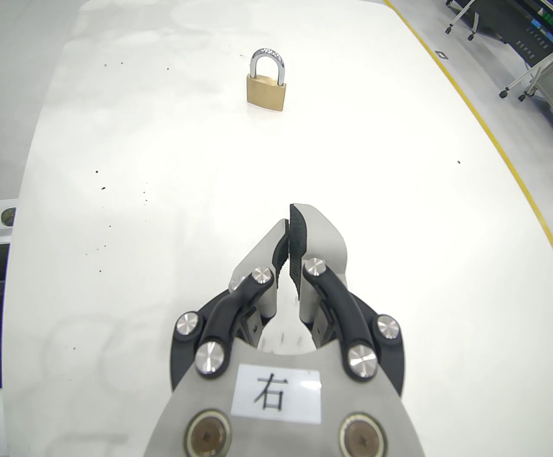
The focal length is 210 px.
the brass padlock at 265,92 width ... 4.1 cm.
the silver shackle at 262,53 distance to camera ... 19.9 cm.
the brass padlock at 265,92 z distance from camera ... 23.0 cm.
